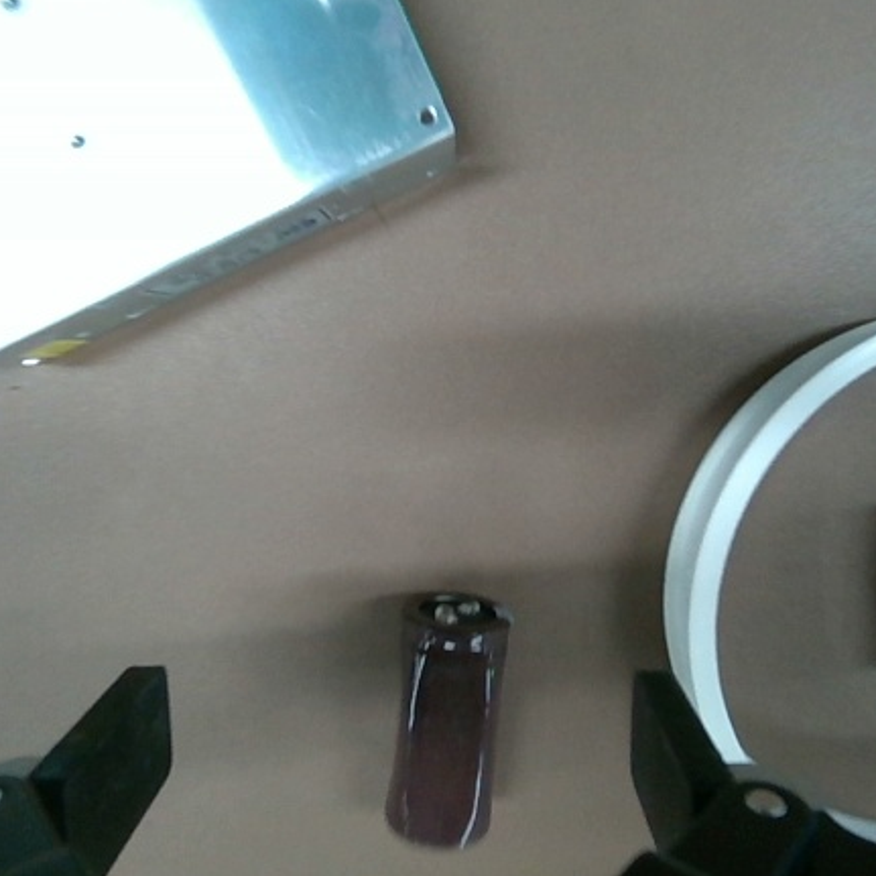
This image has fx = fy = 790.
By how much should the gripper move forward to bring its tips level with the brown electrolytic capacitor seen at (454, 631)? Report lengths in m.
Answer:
Roughly 0.039 metres ahead of the tips.
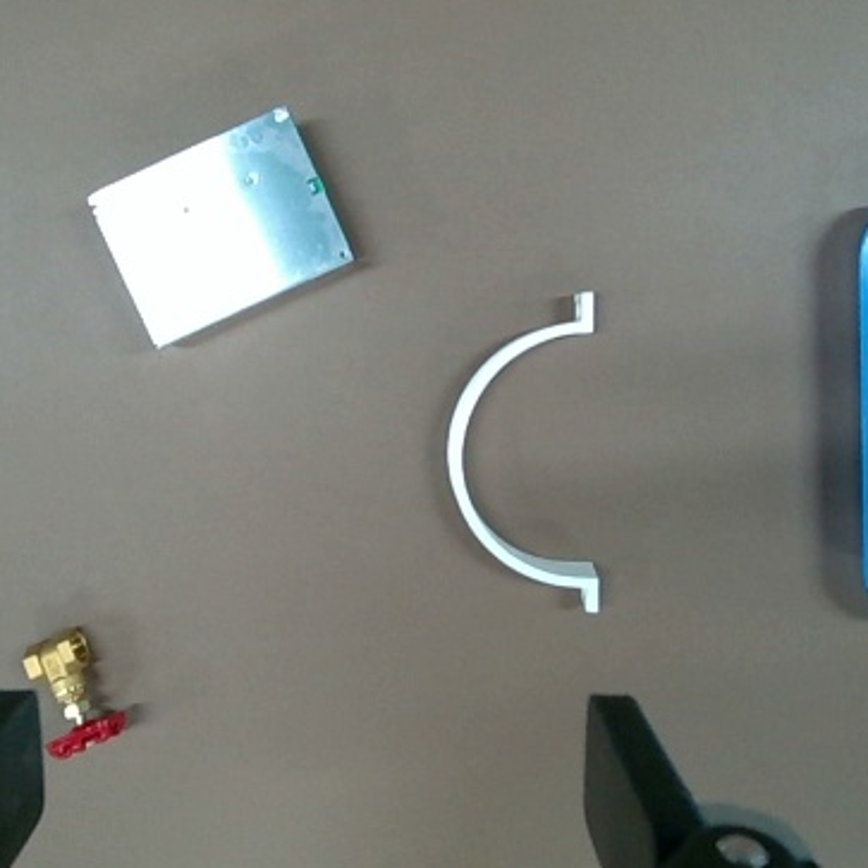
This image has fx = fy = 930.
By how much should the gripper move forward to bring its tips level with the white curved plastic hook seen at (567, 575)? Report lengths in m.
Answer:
Roughly 0.409 metres ahead of the tips.
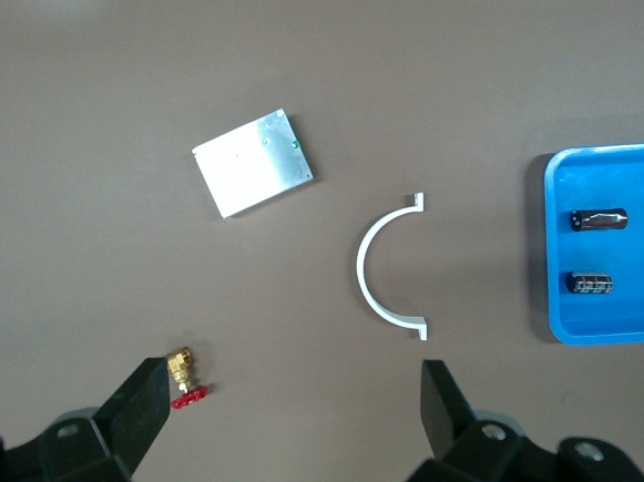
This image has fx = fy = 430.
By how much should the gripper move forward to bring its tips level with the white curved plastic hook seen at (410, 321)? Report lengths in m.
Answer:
Roughly 0.411 metres ahead of the tips.
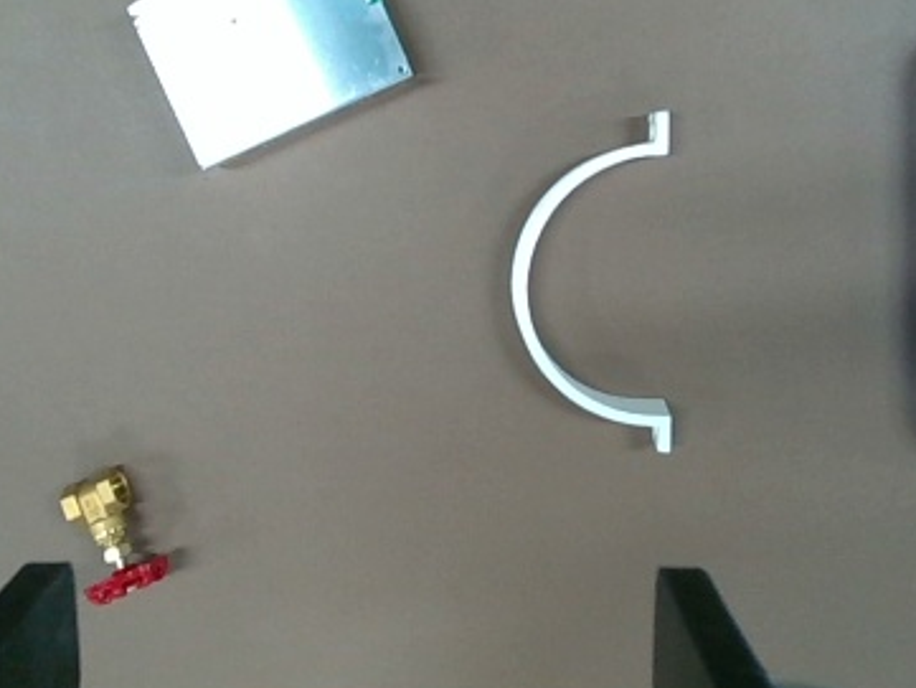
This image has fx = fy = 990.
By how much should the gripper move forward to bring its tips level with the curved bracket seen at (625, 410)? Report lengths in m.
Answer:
Roughly 0.411 metres ahead of the tips.
